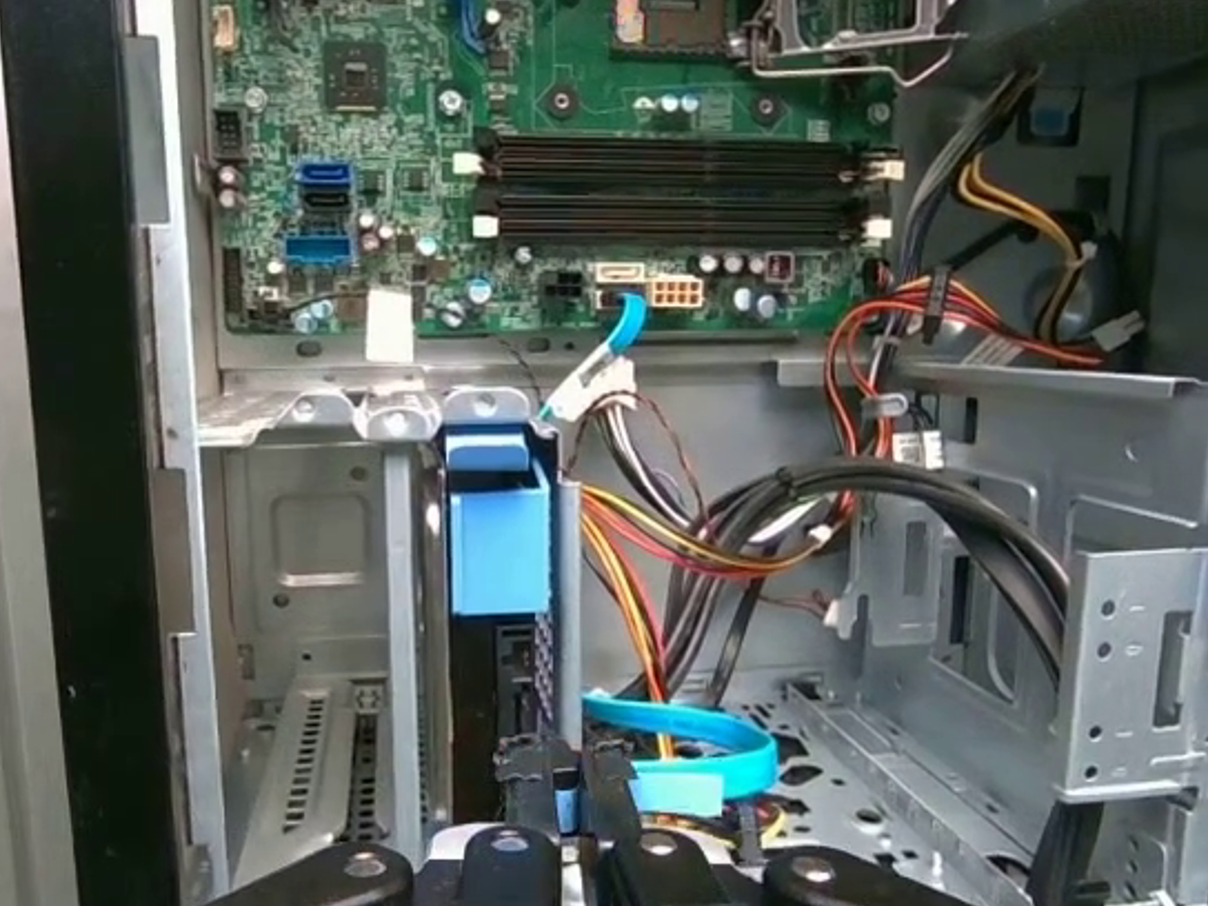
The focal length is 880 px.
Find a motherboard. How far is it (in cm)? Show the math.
Pixel: (502, 118)
Endpoints: (212, 126), (889, 126)
Apparent size = 889 - 212 = 677 px
Physical size ≈ 24.2 cm
Depth = focal length * physical size / apparent size = 880 * 24.2 / 677 = 31.5 cm
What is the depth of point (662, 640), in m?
0.292
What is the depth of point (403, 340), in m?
0.260
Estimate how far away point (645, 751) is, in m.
0.247
